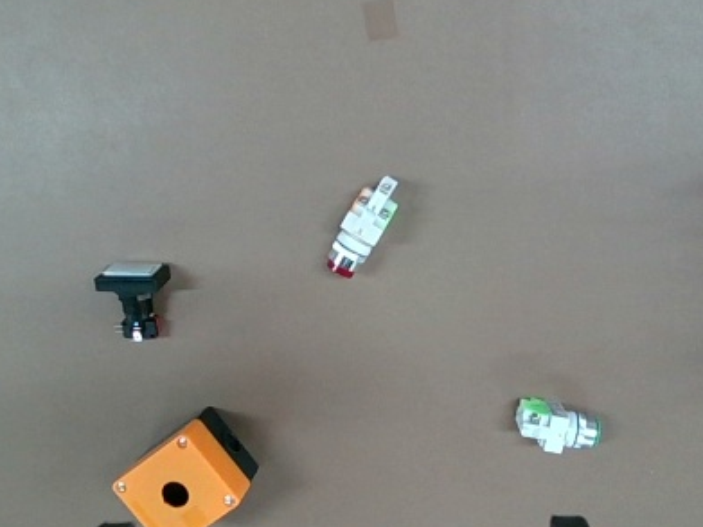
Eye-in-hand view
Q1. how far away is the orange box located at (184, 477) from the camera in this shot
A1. approx. 0.541 m

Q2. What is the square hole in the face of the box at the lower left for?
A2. The hole is round, not square.

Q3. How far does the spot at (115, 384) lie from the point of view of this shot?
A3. approx. 0.604 m

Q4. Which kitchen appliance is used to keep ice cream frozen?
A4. A freezer.

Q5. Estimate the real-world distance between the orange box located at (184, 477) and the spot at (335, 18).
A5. approx. 0.370 m

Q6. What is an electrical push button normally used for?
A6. It is pressed to switch a machine or circuit on or off.

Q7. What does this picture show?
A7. A few electrical switch parts and an orange and black box with a round hole lie spread out on a plain brownish-grey surface.

